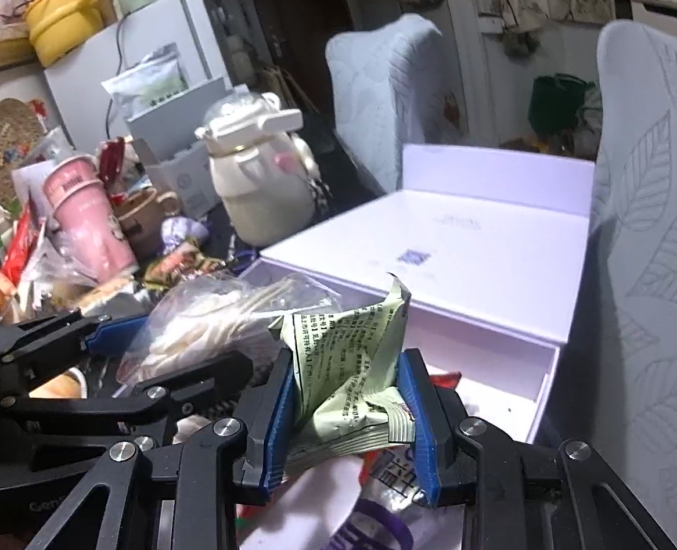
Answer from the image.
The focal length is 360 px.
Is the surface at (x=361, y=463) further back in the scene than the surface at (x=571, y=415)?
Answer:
no
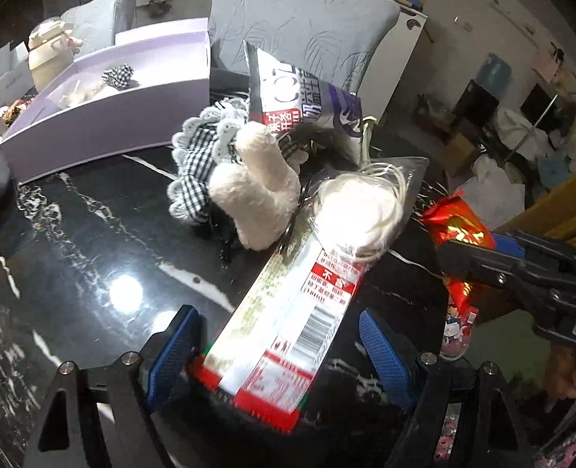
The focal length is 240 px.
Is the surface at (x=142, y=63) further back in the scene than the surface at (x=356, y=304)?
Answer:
yes
